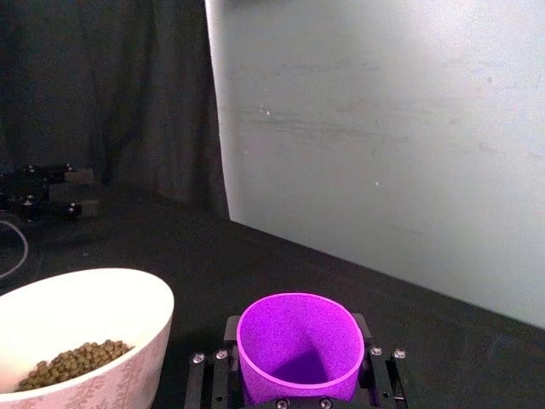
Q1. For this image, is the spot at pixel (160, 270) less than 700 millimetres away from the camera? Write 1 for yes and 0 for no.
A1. 1

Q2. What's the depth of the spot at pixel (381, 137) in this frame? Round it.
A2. Approximately 28 inches.

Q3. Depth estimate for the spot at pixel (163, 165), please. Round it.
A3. Approximately 38 inches.

